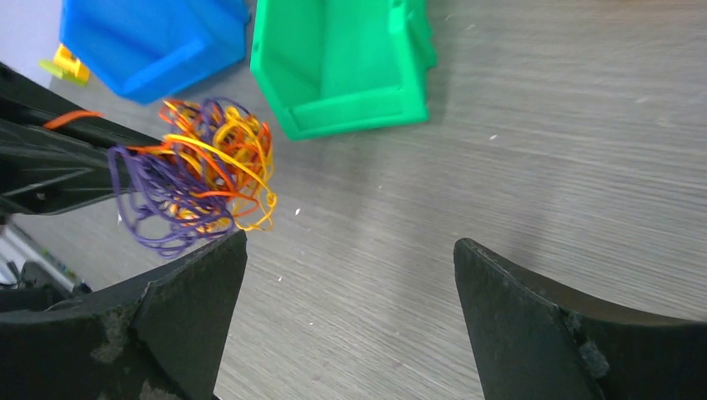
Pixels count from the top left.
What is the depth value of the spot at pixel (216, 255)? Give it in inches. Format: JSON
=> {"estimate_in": 4.7}
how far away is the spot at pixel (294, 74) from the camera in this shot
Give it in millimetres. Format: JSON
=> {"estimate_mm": 298}
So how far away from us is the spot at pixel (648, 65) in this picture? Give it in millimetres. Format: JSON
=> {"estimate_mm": 218}
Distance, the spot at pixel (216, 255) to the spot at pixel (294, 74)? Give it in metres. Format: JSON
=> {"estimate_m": 0.216}
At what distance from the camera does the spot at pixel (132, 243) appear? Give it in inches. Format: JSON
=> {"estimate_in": 17.0}
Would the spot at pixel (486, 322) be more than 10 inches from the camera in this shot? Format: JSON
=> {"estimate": false}
